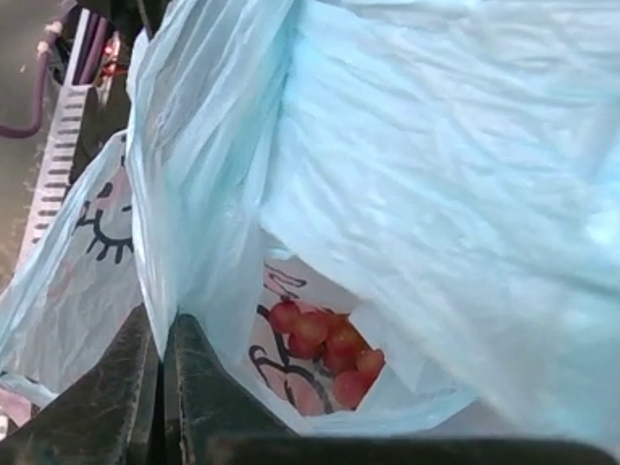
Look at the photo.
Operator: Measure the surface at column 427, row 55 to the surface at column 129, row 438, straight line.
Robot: About 75 millimeters.
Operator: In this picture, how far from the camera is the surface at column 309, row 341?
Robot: About 391 millimeters.
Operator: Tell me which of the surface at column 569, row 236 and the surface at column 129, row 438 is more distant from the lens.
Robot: The surface at column 569, row 236.
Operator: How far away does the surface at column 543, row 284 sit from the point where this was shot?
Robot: About 117 millimeters.
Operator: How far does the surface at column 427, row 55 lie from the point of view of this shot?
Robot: About 117 millimeters.
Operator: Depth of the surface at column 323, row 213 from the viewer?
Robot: About 128 millimeters.
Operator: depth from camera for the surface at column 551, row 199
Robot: About 115 millimeters.
